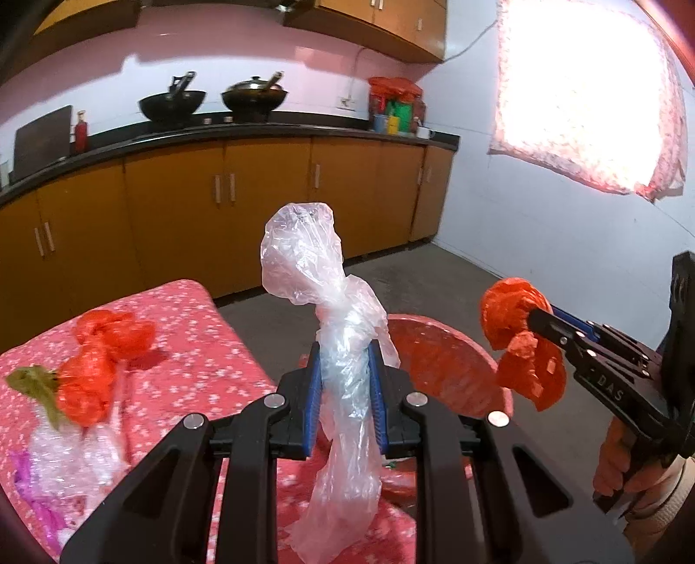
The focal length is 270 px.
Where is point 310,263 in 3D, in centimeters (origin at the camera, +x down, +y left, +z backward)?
(-1.0, 1.9, -13.6)

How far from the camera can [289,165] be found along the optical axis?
1.007 metres

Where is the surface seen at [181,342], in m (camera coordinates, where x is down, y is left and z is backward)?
(0.082, 0.227, -0.311)

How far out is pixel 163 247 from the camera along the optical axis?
818 millimetres

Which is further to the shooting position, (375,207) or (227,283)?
(375,207)

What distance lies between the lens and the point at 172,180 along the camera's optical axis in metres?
0.735

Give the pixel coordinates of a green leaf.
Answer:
[33,382]

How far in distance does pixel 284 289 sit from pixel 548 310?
0.198m

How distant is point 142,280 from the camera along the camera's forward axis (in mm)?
809

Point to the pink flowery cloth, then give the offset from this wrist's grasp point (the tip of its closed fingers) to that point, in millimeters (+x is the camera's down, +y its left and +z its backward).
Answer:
(209, 347), offset (51, 183, -183)

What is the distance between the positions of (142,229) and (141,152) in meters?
0.276

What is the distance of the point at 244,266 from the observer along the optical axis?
1100mm

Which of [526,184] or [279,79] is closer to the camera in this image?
[279,79]

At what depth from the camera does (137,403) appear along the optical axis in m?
0.217

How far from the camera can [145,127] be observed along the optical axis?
877 millimetres

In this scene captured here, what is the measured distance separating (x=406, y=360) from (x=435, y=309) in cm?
91.4

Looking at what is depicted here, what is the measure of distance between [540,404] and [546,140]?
1700mm

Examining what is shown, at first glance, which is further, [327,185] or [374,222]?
[374,222]

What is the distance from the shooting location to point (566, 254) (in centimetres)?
123.5

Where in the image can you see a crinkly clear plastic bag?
[324, 304]
